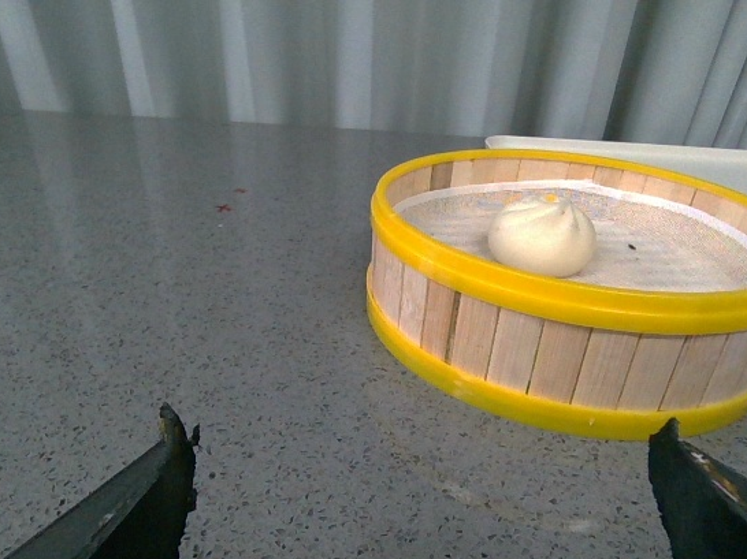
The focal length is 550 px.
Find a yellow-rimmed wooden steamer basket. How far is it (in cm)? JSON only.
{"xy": [573, 356], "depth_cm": 20.8}
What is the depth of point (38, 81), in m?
0.71
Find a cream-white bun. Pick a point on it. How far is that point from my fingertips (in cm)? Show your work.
Where the fingertips would meet: at (422, 435), depth ≈ 10.2 cm
Cream-white bun: at (542, 237), depth ≈ 28.0 cm
Ahead = object depth - fingertip depth = 28.0 - 10.2 = 17.8 cm
Right of the fingertips ≈ 8.0 cm
Down from the fingertips ≈ -6.9 cm
Total distance = √(ahead² + right² + down²) = √(17.8² + 8.0² + (-6.9)²) = 20.7 cm
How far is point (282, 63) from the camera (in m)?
0.70
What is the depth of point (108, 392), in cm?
23.7
